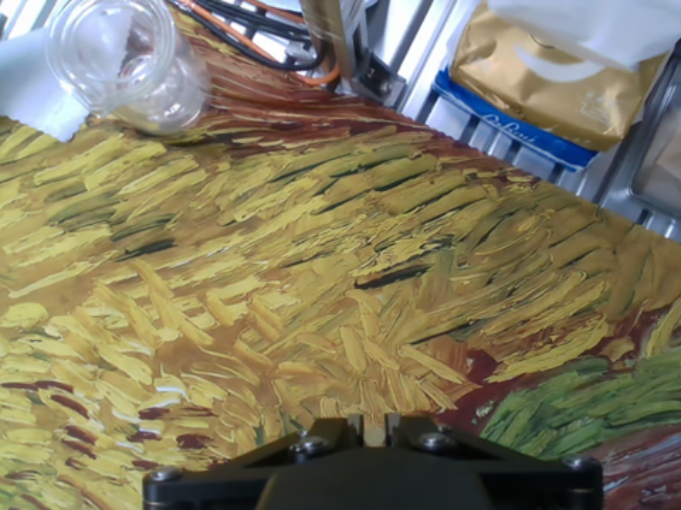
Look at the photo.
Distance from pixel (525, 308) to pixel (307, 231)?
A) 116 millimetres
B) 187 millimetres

B)

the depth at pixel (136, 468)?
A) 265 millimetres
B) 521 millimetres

B)

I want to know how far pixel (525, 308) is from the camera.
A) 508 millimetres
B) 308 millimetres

A)

